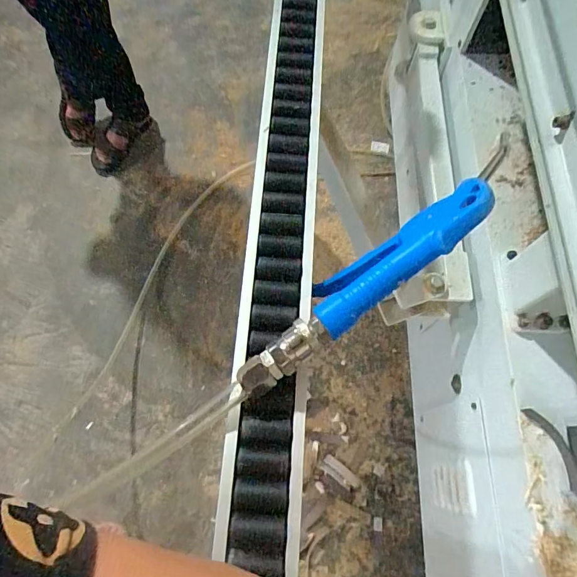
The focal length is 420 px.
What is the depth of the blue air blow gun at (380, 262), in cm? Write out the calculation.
Endpoints: (237, 375), (502, 161)
Real size ≈ 21.7 cm
Size in the image = √((502 - 237)² + (375 - 161)²) = 341 px
Distance = focal length × real size / size in the image = 420 × 21.7 / 341 = 26.7 cm
